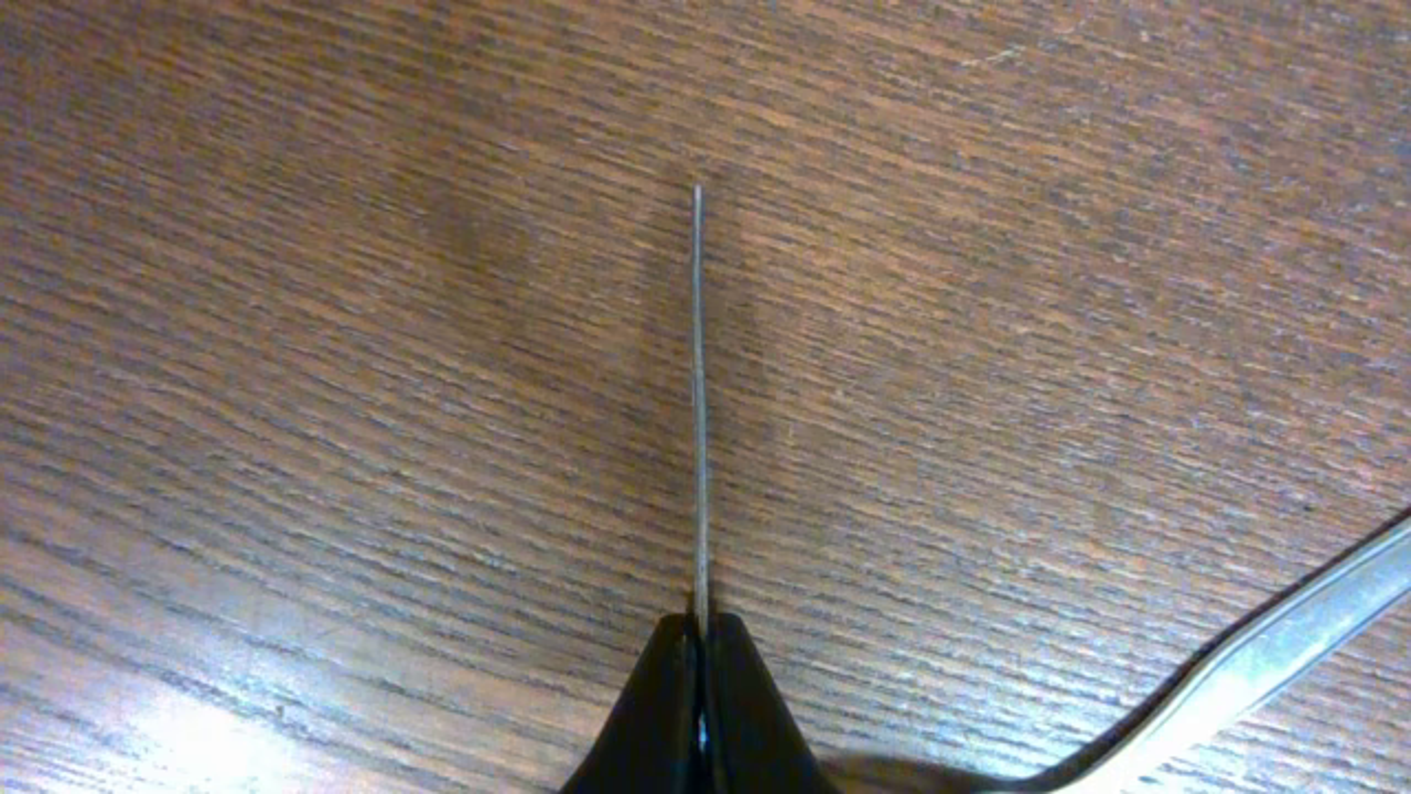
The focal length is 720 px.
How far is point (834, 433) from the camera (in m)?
0.098
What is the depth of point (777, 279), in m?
0.097
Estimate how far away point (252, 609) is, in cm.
10.0
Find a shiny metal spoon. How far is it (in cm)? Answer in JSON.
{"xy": [1271, 651], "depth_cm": 10.0}
